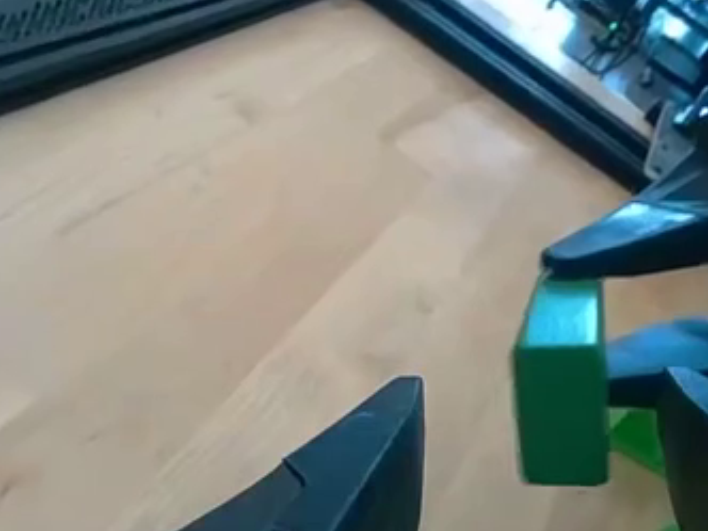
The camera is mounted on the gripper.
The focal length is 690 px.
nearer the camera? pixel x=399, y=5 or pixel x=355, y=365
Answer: pixel x=355, y=365
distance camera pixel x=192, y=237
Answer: 0.329 metres
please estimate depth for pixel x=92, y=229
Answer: 0.311 metres
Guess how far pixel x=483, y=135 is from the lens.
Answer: 0.505 metres
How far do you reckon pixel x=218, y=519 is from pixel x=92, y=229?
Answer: 0.264 metres
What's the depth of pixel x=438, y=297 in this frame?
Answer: 0.365 metres
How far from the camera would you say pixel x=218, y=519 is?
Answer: 0.067 metres
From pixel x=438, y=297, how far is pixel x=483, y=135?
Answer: 0.186 metres
